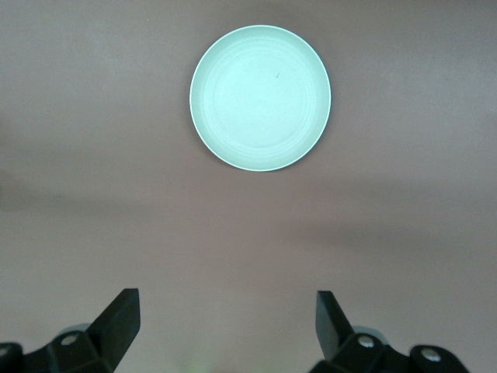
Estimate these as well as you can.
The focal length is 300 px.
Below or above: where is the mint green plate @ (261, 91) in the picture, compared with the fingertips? above
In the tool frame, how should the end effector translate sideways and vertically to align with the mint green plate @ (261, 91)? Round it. 3 centimetres right, 18 centimetres up
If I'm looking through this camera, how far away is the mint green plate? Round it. 50 centimetres
